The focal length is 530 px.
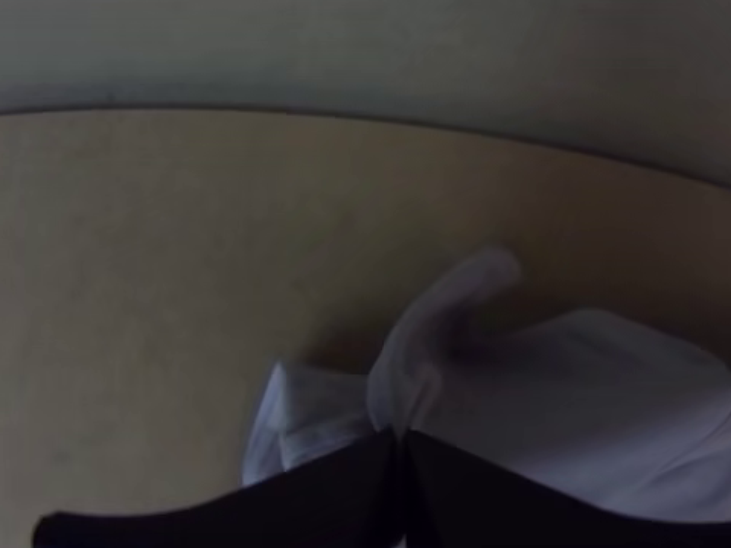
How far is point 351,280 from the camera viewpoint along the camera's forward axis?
0.816 ft

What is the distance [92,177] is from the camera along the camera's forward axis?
0.844 ft

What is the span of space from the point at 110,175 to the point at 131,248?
0.05 m

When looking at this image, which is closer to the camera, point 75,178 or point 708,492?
point 708,492

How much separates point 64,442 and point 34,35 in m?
0.23

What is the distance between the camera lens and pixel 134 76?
28.0 cm

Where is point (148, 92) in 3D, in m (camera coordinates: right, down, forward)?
(-0.134, -0.113, 0.291)

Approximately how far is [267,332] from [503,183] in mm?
156

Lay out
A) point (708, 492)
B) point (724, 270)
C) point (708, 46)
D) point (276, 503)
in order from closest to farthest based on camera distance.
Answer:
point (276, 503) < point (708, 492) < point (708, 46) < point (724, 270)

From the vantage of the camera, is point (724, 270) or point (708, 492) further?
point (724, 270)

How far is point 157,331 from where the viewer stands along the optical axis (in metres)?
0.22

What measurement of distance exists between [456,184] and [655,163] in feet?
0.55

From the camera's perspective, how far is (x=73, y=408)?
20.2 centimetres

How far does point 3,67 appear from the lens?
0.26 meters

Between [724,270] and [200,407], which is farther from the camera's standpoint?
[724,270]

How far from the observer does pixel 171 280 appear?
0.775 feet

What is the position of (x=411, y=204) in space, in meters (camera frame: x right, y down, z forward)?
(0.024, -0.036, 0.275)

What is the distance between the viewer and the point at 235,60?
0.903ft

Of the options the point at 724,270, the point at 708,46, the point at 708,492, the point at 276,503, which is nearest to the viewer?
the point at 276,503

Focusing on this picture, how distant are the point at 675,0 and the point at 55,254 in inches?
13.80

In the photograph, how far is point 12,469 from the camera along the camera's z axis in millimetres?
184

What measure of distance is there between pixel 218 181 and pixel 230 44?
3.12 inches

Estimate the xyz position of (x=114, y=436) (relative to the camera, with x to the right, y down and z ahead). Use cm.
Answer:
(-10.8, 6.8, 20.0)
